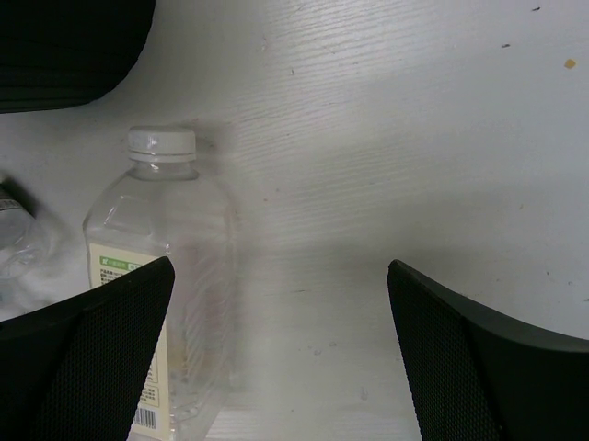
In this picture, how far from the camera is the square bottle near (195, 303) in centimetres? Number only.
23.5
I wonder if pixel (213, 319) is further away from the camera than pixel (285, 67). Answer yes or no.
Yes.
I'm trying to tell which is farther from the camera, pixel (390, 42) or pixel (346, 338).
pixel (346, 338)
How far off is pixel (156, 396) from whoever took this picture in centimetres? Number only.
23.6
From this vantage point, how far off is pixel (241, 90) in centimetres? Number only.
24.6
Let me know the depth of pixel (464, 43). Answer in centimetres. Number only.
21.0
